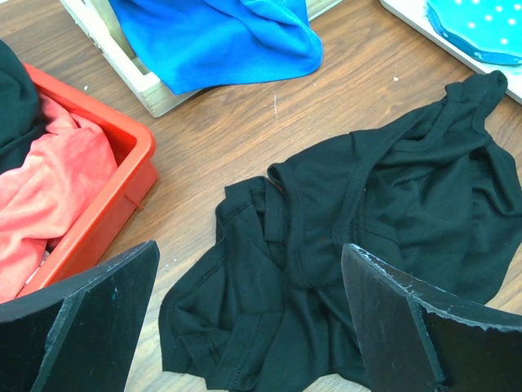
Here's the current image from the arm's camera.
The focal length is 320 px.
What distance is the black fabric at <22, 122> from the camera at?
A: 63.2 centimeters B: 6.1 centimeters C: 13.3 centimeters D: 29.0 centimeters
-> D
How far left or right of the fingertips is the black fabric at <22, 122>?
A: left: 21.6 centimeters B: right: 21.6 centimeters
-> A
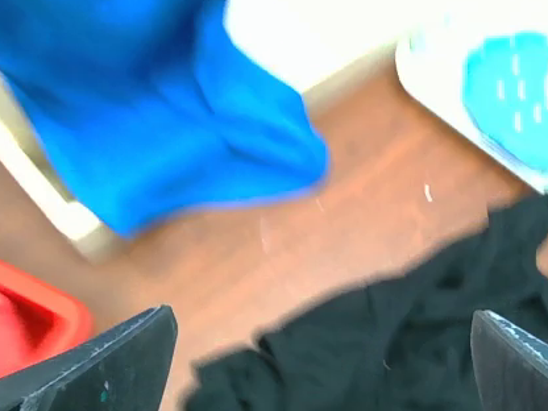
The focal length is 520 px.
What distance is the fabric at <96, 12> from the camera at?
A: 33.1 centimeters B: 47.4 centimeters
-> A
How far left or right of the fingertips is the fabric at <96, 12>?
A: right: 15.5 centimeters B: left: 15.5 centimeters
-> B
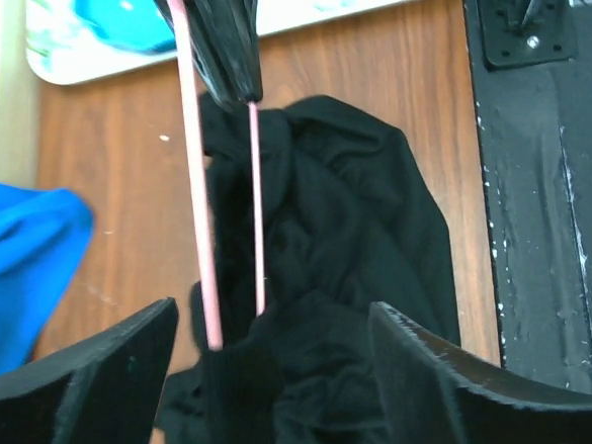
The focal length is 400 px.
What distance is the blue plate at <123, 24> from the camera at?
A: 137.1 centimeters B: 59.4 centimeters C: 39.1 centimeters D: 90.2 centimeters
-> C
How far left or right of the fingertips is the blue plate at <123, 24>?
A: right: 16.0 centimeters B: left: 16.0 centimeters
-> B
